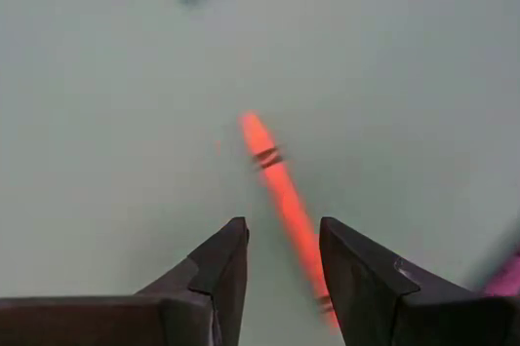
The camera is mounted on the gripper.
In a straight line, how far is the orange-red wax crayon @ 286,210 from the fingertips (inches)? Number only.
1.5
